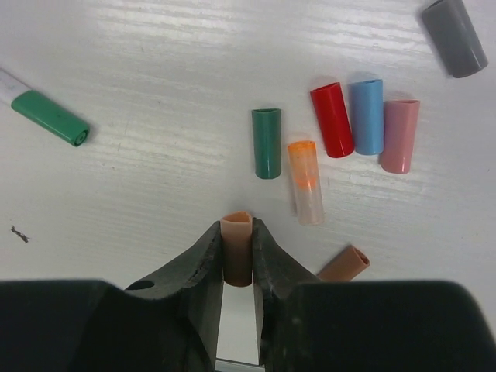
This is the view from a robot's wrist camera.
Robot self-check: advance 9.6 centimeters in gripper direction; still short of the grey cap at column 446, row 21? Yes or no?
no
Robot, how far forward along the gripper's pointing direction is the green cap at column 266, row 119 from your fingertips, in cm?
About 2.5 centimeters along the axis.
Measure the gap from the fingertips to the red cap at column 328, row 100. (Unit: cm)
7.1 centimeters away.
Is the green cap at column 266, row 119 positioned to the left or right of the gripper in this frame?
Looks like right.
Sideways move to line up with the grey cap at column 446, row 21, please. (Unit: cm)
I'd say 7.9 centimeters right.
